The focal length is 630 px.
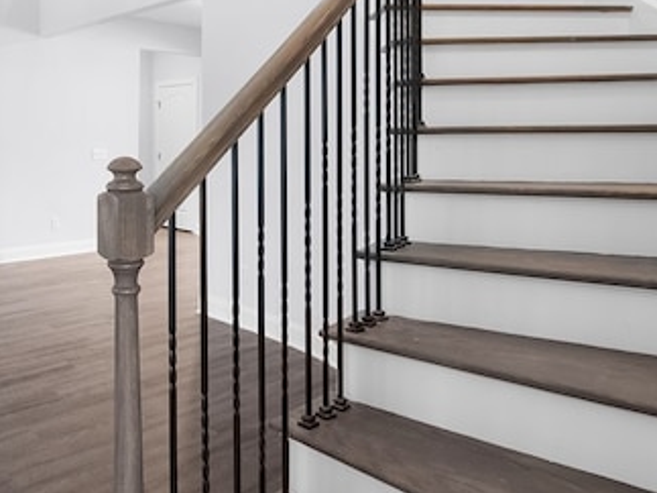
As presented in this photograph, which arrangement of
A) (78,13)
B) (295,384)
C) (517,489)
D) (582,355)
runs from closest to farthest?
1. (517,489)
2. (582,355)
3. (295,384)
4. (78,13)

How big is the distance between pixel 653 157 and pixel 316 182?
168 centimetres

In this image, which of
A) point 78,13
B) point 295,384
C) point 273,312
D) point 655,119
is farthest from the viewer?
point 78,13

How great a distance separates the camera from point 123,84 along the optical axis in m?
7.15

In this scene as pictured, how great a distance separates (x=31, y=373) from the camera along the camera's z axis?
10.4ft

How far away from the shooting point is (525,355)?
169cm

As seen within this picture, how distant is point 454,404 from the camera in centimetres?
167

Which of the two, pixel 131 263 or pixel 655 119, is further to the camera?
pixel 655 119

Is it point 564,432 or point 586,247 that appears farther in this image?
point 586,247

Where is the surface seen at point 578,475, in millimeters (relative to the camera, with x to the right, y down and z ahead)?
(529, 488, 1520)

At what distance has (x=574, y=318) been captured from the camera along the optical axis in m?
1.80

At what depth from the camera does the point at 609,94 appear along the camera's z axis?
8.13 ft

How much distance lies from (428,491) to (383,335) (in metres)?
0.47

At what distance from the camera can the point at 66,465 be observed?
7.54 ft

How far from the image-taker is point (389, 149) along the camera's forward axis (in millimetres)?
2155

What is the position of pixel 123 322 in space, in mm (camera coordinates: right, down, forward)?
(-378, 138, 1121)

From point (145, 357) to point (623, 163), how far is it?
2528mm

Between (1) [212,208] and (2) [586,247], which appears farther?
(1) [212,208]

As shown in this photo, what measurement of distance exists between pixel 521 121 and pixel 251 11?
1976mm

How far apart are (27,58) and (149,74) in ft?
8.45

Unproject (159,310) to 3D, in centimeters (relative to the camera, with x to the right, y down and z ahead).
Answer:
(-122, 45, 443)

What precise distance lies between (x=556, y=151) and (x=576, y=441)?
1.09 m

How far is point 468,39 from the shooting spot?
2.77 metres
